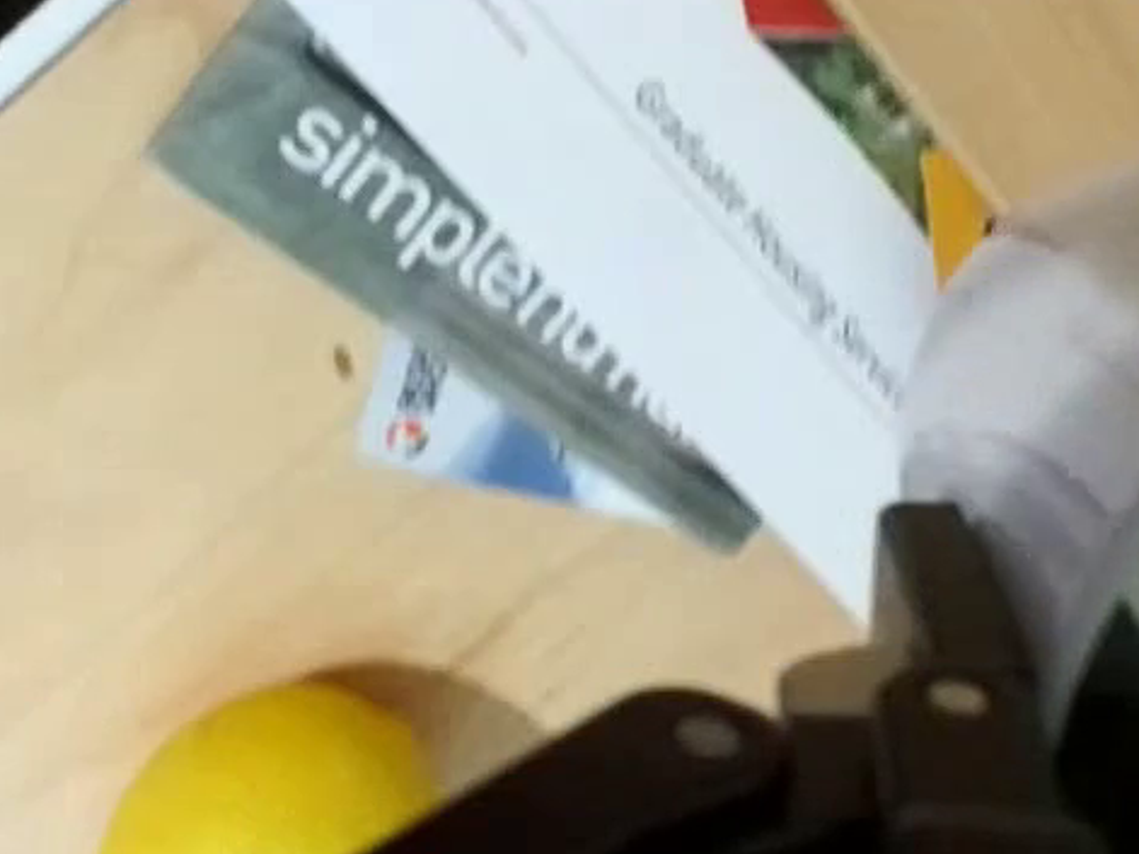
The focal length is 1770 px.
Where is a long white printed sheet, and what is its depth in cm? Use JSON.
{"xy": [608, 124], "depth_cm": 35.7}
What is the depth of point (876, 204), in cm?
37.3
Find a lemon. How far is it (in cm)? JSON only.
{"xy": [255, 821], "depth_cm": 35.4}
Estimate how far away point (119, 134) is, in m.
0.34
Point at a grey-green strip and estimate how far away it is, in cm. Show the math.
Position in the image: (453, 264)
Opposite edges: (204, 67), (641, 505)
Size in pixels = sqrt((641 - 204)^2 + (505 - 67)^2) = 619 px
Actual size ≈ 13.0 cm
Distance = focal length * actual size / size in pixels = 1770 * 13.0 / 619 = 37.2 cm
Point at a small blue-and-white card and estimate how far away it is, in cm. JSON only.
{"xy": [496, 446], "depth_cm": 38.3}
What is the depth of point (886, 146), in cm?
36.8
